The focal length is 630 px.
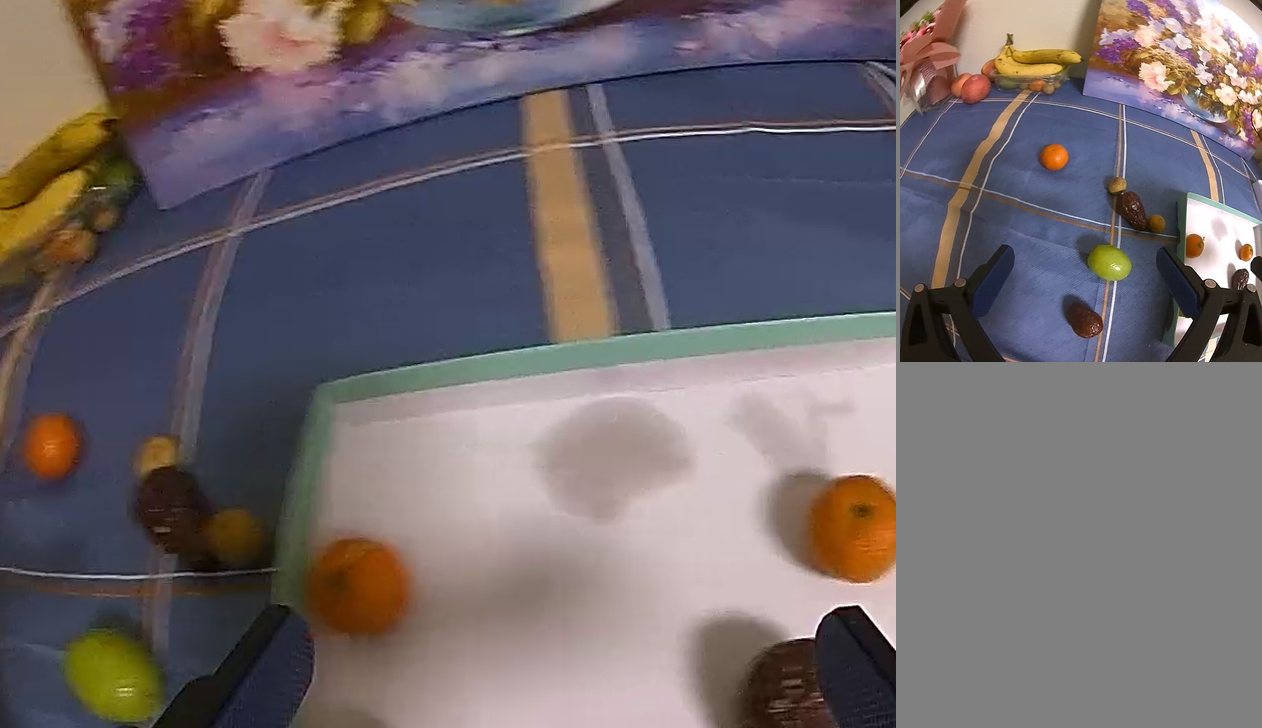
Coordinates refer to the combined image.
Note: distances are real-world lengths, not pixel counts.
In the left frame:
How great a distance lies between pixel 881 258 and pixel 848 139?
0.328ft

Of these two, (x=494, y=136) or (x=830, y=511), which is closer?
(x=830, y=511)

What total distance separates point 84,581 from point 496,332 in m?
0.250

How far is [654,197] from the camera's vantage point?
294 millimetres

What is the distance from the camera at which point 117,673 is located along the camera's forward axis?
0.691 feet

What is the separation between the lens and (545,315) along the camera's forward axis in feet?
0.889

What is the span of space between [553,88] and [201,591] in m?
0.357

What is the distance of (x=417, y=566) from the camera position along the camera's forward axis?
0.226 m

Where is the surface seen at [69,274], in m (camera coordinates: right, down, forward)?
(-0.330, -0.084, 0.468)

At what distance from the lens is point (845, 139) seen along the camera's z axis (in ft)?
0.951

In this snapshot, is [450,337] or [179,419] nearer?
[450,337]

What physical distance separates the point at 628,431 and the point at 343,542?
4.49 inches

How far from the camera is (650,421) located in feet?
0.755

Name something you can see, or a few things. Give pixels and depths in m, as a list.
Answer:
- white tray [664,346]: 0.222 m

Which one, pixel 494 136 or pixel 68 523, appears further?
pixel 494 136

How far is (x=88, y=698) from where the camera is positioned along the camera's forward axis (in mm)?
210

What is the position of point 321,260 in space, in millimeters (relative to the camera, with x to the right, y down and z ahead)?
(-72, -58, 345)

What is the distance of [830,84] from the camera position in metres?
0.324
